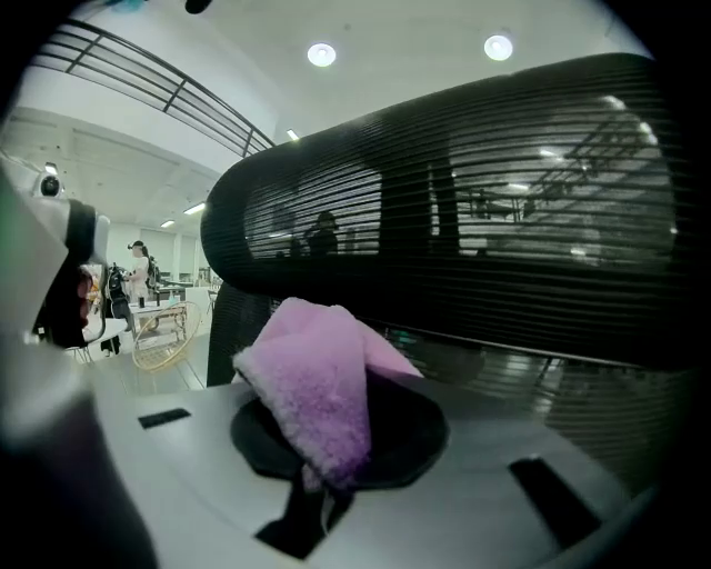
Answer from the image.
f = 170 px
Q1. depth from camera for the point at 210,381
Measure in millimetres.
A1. ~166mm.

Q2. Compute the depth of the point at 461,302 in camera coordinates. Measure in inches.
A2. ~2.4in.

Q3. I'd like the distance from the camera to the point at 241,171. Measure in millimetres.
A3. ~113mm.

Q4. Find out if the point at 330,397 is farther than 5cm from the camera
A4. Yes.

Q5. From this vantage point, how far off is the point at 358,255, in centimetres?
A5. ~8.2cm.

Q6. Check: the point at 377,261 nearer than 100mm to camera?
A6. Yes.

